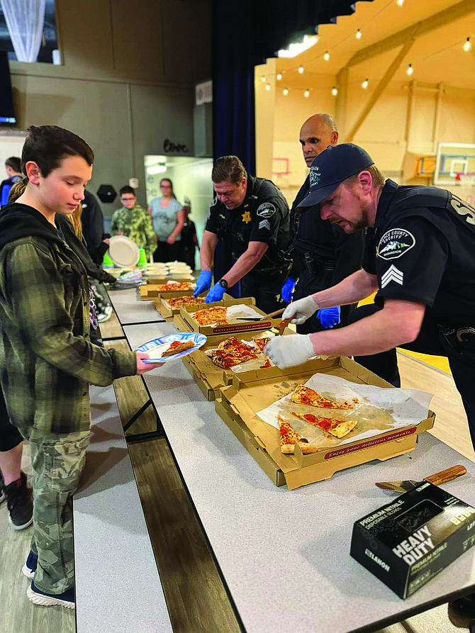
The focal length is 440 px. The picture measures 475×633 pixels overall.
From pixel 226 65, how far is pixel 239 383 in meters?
5.03

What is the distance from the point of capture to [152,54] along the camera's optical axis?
6.16 metres

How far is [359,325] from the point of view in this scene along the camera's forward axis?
3.87ft

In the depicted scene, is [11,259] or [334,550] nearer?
[334,550]

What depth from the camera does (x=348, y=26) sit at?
6055 millimetres

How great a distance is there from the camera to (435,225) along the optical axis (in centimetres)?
113

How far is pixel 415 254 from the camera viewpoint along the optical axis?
111 cm

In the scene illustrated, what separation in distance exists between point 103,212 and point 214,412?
541 cm

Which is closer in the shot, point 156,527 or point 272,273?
point 156,527

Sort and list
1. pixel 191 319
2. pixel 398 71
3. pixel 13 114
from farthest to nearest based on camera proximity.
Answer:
pixel 398 71 → pixel 13 114 → pixel 191 319

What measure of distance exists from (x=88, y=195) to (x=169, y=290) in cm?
178

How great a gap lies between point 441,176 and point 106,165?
7.43 m

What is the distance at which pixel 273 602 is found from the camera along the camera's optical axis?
2.48 feet

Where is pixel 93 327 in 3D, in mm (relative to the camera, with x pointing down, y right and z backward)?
(55, -697, -2109)

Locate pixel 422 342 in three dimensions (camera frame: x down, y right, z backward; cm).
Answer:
(9, 65, -154)

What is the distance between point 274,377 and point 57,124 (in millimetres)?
5760

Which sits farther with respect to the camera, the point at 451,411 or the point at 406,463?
the point at 451,411

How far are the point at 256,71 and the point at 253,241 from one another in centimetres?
338

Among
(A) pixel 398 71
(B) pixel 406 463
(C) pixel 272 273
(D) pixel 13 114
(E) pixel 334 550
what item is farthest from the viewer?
(A) pixel 398 71

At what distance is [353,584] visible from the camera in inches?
31.1

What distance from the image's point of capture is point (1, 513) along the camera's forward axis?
2070mm

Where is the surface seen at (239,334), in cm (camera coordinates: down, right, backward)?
(8, 1, -192)

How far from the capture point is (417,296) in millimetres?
1093
